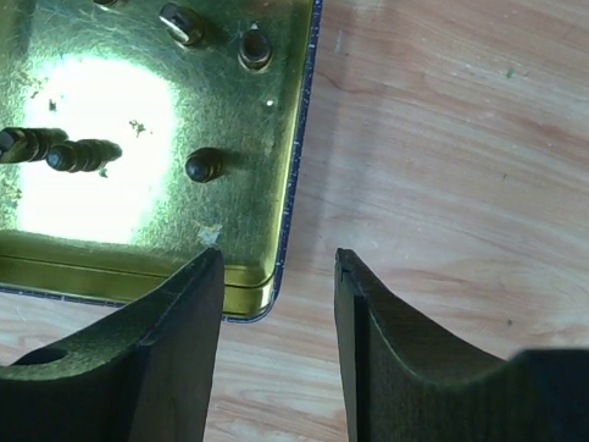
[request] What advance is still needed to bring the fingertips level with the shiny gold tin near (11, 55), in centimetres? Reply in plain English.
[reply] In the gripper's forward direction, the gap from the tips to the shiny gold tin near (11, 55) measures 13.7 cm.
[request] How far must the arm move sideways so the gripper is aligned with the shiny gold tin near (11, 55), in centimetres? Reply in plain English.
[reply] The left/right displacement of the shiny gold tin near (11, 55) relative to the tool tip is 13.7 cm left.
